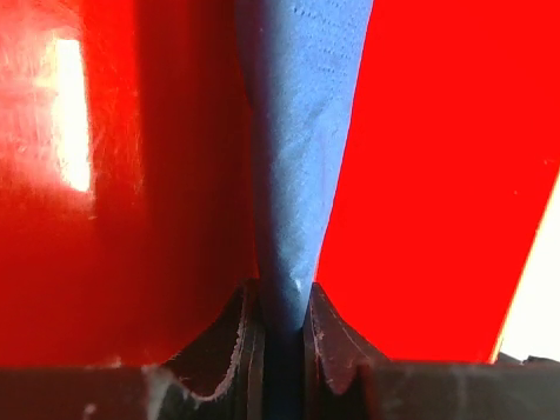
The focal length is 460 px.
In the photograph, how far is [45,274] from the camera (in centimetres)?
10.7

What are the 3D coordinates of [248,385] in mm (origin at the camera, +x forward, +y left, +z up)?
(64, 4, -25)

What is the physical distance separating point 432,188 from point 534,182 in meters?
0.030

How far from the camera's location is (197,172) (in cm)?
12.7

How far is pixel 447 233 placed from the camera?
0.153 m

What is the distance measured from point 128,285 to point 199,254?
2.3 cm

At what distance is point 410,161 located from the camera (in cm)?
15.4

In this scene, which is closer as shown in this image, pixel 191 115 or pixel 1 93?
pixel 1 93

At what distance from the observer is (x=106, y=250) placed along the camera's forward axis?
11.7cm

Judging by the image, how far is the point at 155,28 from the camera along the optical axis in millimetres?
104

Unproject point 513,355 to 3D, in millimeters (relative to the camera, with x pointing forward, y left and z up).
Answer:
(791, -414, -258)

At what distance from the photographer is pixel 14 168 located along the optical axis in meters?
0.094

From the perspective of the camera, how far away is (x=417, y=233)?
159 mm

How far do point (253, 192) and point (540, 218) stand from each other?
90 mm

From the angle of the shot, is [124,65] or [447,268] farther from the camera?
[447,268]

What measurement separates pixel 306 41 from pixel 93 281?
0.078 metres

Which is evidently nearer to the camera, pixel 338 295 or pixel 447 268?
pixel 447 268
